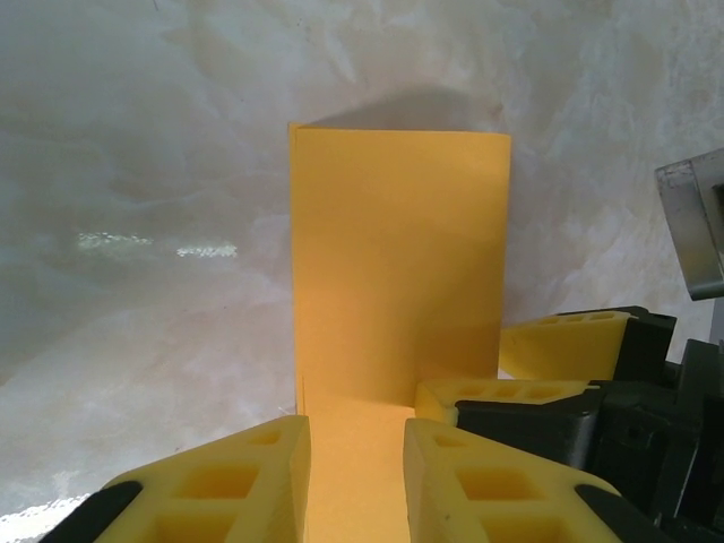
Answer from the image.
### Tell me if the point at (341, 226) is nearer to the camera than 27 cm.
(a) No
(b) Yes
(b)

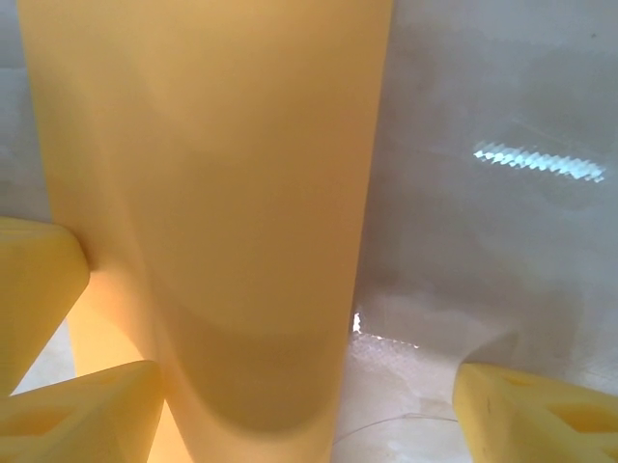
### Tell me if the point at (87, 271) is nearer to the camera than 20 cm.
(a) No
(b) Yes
(b)

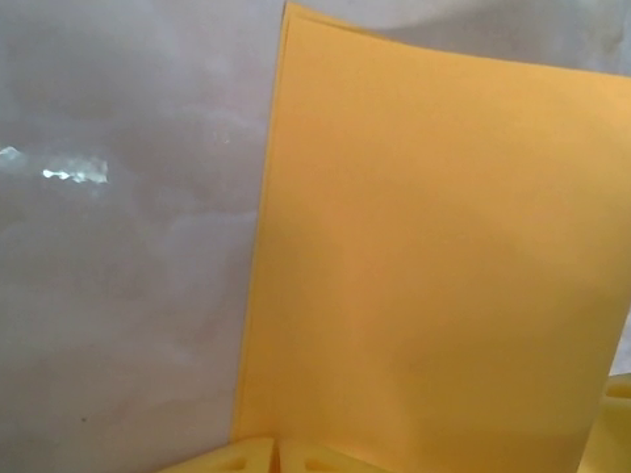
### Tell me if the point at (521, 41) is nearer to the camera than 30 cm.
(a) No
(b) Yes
(b)

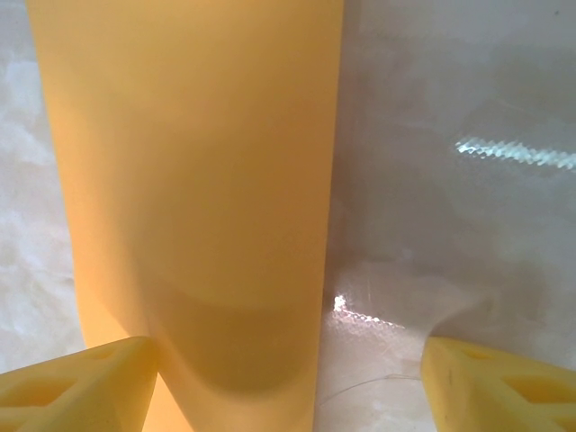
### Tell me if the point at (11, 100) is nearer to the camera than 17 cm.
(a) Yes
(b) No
(a)

